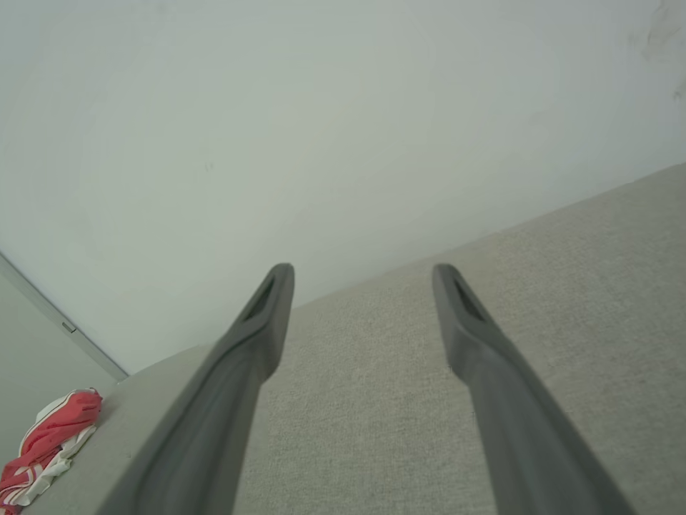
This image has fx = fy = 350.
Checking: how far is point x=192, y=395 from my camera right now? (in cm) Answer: ~6.8 cm
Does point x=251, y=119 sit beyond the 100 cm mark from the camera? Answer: No
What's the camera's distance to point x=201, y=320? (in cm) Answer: ~87.2 cm
